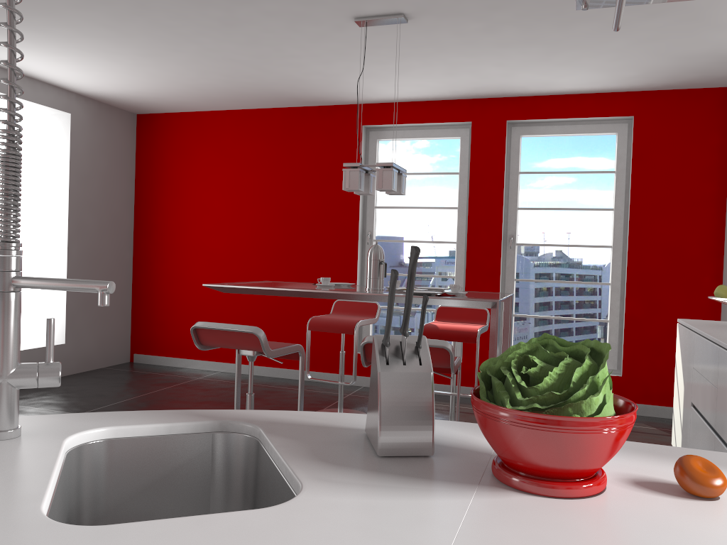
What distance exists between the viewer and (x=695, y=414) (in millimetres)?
3221

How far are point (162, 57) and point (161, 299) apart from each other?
271 centimetres

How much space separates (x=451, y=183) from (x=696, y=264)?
6.85 feet

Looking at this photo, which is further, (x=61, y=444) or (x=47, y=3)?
(x=47, y=3)

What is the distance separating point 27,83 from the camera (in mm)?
5266

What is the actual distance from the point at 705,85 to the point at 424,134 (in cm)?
225

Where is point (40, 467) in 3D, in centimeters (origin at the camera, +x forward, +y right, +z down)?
(88, -45, 27)

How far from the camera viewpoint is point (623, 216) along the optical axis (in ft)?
17.0

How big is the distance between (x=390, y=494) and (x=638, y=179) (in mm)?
4861

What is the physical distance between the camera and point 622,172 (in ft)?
17.0

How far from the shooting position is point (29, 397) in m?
4.92

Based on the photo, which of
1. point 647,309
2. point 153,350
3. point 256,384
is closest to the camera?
point 647,309

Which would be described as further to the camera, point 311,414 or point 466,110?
point 466,110

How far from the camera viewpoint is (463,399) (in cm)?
542

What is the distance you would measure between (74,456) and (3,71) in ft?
16.6

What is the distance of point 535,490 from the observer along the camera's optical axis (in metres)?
0.84

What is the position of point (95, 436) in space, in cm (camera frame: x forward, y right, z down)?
(107, -46, 28)

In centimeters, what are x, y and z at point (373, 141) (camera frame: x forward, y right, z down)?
(587, 10, -122)

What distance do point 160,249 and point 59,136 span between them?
4.67ft

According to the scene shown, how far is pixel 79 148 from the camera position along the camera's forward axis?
19.2 feet

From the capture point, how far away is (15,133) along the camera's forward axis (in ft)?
3.24

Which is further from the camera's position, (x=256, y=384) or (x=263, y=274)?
(x=263, y=274)

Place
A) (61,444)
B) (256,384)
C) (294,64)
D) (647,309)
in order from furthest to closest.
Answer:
(256,384) → (647,309) → (294,64) → (61,444)
